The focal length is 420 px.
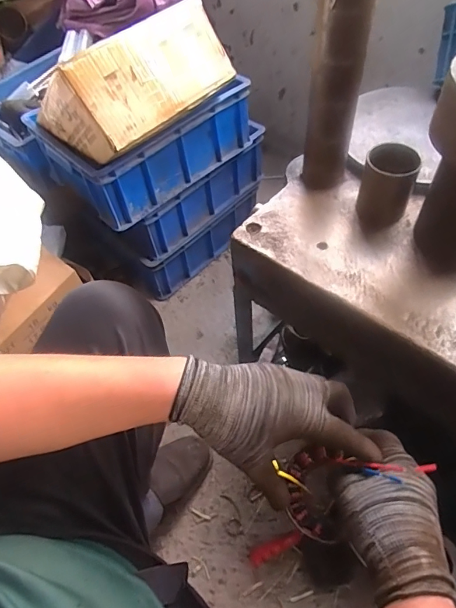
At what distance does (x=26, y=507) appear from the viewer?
1.384 feet

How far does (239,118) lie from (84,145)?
13.29 inches

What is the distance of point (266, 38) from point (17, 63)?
761 mm

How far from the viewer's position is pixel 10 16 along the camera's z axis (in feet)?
4.078

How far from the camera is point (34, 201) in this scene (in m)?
0.726

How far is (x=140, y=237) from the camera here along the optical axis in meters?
1.076

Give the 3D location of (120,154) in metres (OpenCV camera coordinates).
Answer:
(-0.187, -0.259, 0.730)

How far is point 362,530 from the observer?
33.5 cm

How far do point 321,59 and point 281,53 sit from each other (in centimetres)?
84.0

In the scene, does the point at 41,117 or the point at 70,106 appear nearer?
the point at 70,106

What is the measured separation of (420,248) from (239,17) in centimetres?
104.5

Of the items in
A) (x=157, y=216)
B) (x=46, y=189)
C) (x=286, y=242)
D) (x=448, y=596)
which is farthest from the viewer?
(x=46, y=189)

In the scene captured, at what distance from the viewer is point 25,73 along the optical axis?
3.502 feet

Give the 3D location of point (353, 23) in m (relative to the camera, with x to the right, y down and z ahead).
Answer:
(0.141, -0.315, 0.473)

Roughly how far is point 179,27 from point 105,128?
21.7cm

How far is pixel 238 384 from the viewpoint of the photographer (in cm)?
37.3

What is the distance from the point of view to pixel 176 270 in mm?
1063

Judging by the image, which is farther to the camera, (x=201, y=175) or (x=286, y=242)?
(x=201, y=175)

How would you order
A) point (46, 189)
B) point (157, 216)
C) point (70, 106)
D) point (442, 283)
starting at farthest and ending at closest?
point (46, 189)
point (157, 216)
point (70, 106)
point (442, 283)

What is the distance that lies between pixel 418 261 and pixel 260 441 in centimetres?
34.8

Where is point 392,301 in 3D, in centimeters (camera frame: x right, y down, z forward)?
(20.3, -0.3, 52.1)

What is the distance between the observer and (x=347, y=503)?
35.2cm

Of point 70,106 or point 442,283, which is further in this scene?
point 70,106
